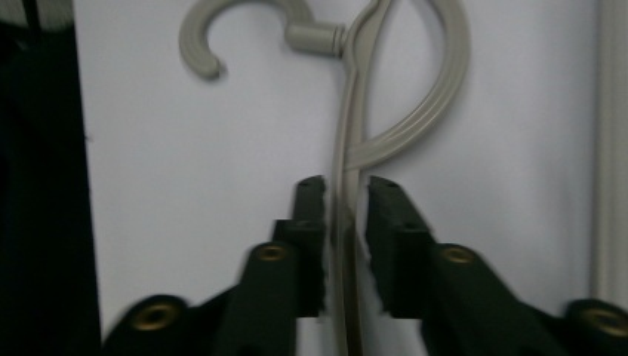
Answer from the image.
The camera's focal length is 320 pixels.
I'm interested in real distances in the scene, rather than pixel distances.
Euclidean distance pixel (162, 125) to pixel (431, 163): 5 in
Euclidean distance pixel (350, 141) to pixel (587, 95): 4 in
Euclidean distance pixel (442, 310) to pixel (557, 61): 5 in
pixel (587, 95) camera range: 5 in
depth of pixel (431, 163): 4 in
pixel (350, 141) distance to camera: 5 in
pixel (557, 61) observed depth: 5 in
